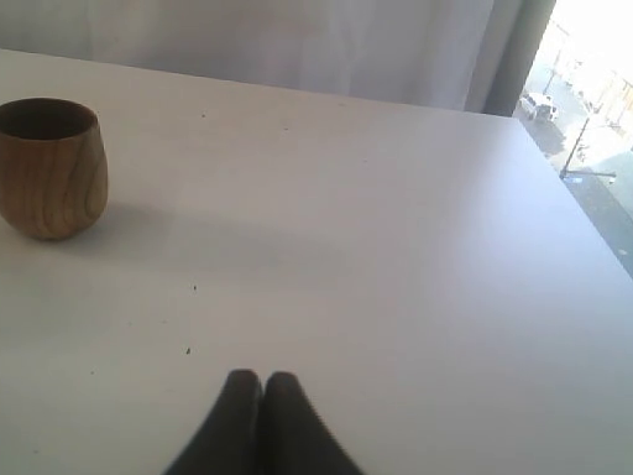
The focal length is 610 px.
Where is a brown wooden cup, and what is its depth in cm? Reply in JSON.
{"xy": [45, 151], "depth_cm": 36.8}
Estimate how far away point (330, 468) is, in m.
0.082
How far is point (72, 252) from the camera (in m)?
0.416
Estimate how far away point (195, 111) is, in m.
0.640
